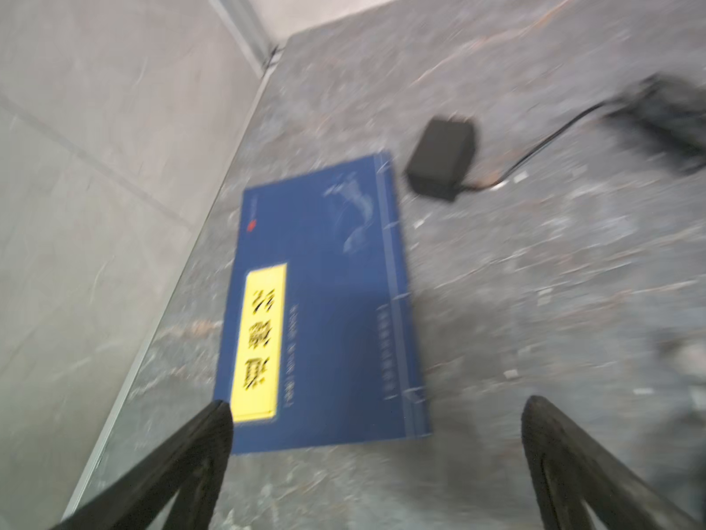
So how far away from us is the point at (x=643, y=450) in this picture? Roughly is fine. Don't use digits. One hundred eighteen millimetres
So how far away from us is the blue book at (x=320, y=312) in this picture? Roughly is fine. Don't use digits. One hundred ninety-four millimetres
So how far away from us is the point at (x=476, y=117) in this picture? Roughly is fine. Don't use digits. Two hundred twenty-four millimetres
